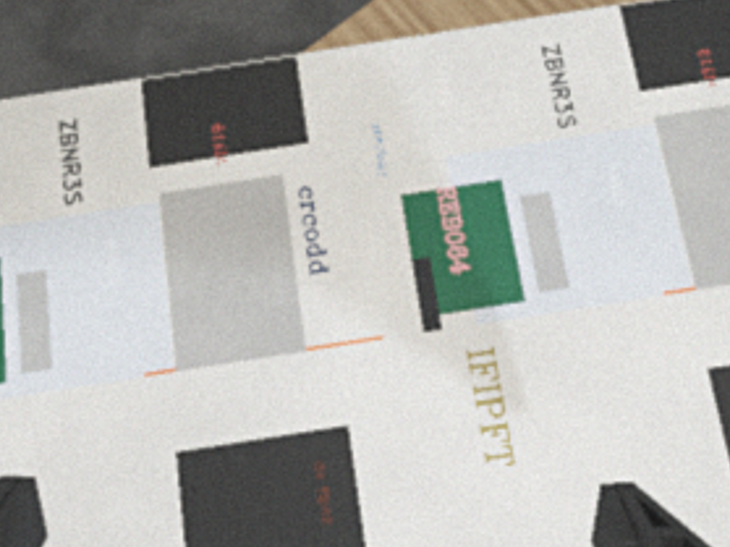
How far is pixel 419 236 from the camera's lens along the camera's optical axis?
0.592ft

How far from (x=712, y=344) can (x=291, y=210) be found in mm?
96

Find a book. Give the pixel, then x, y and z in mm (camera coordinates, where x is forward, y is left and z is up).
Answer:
(351, 396), at (171, 3, -26)

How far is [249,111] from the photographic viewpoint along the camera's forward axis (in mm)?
193

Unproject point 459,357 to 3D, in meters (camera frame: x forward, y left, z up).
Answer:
(0.172, -0.020, -0.018)

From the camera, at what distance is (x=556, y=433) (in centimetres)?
16.5

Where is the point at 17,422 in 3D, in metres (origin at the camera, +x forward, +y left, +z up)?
(0.174, 0.074, -0.032)

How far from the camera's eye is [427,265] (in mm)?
178

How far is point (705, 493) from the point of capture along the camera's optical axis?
0.16 meters

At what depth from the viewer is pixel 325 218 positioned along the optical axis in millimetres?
183

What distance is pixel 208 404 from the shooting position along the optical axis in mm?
172

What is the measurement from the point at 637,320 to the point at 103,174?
123mm

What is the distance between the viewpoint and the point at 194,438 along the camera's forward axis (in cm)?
17.0
